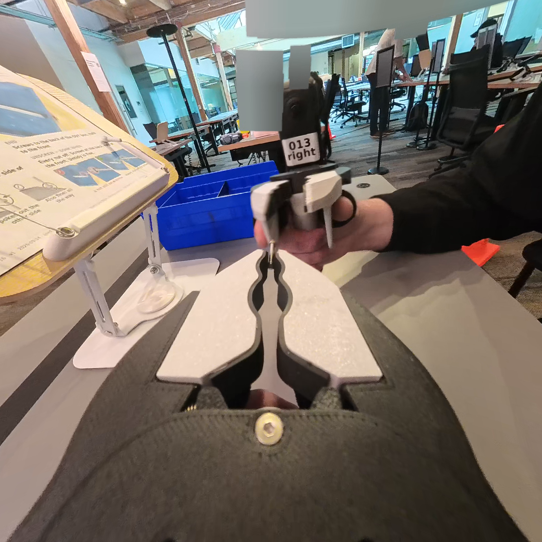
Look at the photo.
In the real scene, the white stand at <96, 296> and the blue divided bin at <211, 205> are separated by 0.247 m, point to point.
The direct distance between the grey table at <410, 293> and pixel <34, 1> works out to 7.287 m.
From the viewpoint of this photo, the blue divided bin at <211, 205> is 0.438 m away.
